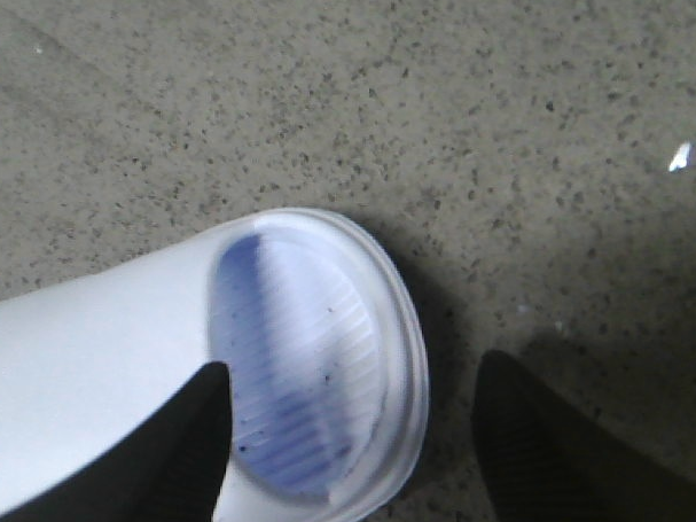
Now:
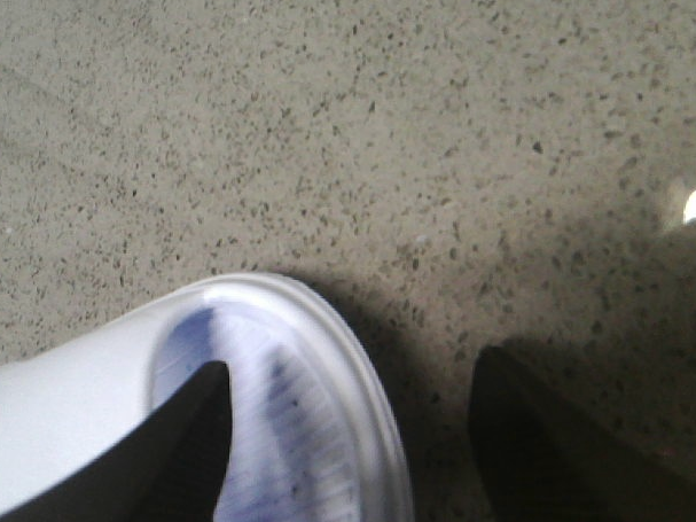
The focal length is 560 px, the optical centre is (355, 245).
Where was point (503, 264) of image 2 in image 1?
[514, 203]
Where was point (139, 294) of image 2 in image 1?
[188, 232]
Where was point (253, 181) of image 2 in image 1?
[295, 136]
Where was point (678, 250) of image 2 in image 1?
[663, 190]
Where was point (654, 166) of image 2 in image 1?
[647, 122]
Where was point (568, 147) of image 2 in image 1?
[576, 106]
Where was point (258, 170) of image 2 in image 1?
[300, 126]
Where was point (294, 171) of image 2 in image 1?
[332, 127]
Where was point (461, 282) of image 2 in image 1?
[477, 219]
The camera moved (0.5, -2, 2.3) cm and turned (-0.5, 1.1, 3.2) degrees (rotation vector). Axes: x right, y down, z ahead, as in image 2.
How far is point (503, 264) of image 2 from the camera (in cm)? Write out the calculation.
Match in image 1: (514, 203)
Lens distortion: small
Without the rotation = (514, 203) rotated by (0.5, -1.1, -3.2) degrees = (500, 190)
Parallax in y = 190 - 264 = -74 px
Pixels from centre = 190 - 245 = -55 px
Depth = (focal length · move down - pixels from centre · move ahead) / parallax = (560 · (-2) - (-55) · 2.3) / (-74) = (-1120 - (-126.5)) / (-74) = -993.5 / (-74) = 13.4 cm
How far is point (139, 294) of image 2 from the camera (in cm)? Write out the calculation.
Match in image 1: (188, 232)
Lens distortion: small
Without the rotation = (188, 232) rotated by (0.5, -1.1, -3.2) degrees = (176, 237)
Parallax in y = 237 - 294 = -57 px
Pixels from centre = 237 - 245 = -8 px
Depth = (focal length · move down - pixels from centre · move ahead) / parallax = (560 · (-2) - (-8) · 2.3) / (-57) = (-1120 - (-18.4)) / (-57) = -1101.6 / (-57) = 19.3 cm
